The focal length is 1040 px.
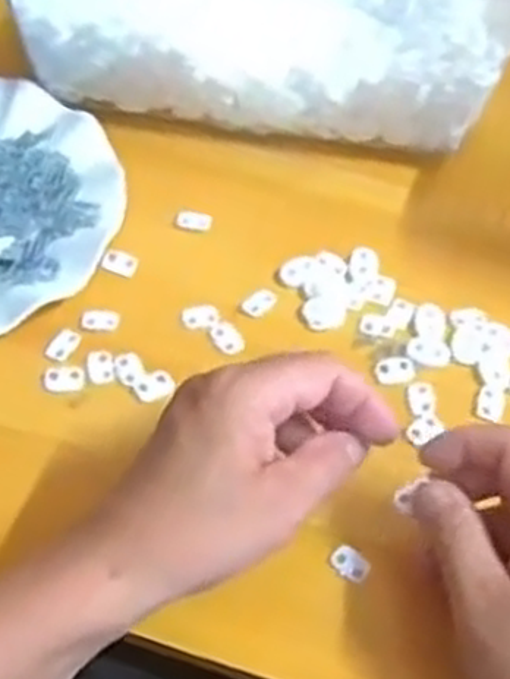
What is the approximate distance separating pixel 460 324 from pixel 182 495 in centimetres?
22.2

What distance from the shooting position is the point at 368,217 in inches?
23.09

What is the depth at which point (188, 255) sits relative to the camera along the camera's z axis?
56.5 cm

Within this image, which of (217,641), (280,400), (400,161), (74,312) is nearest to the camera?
(280,400)

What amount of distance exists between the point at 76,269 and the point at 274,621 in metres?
0.207

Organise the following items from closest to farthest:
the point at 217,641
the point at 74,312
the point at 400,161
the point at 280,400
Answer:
the point at 280,400 → the point at 217,641 → the point at 74,312 → the point at 400,161

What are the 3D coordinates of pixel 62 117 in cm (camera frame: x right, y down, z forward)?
(-11.0, -12.7, 59.4)

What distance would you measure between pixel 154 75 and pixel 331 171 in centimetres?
11.6

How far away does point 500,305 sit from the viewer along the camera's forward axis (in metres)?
0.576

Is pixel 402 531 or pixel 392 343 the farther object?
pixel 392 343

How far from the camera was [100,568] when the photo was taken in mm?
371

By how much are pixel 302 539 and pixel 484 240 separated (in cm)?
22.1

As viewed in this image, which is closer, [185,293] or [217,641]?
[217,641]

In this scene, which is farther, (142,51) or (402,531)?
(142,51)

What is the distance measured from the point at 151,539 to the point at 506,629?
0.138 m

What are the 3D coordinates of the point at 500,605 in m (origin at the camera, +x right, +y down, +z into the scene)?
(0.093, 0.101, 0.392)

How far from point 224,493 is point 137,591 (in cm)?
4.7

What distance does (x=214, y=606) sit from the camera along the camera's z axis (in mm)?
449

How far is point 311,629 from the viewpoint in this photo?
45.5 cm

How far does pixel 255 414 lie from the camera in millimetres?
393

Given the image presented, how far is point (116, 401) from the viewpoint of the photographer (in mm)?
510

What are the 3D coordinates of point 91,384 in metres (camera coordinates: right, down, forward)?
(-0.081, 0.022, 0.514)

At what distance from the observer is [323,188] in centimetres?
59.9
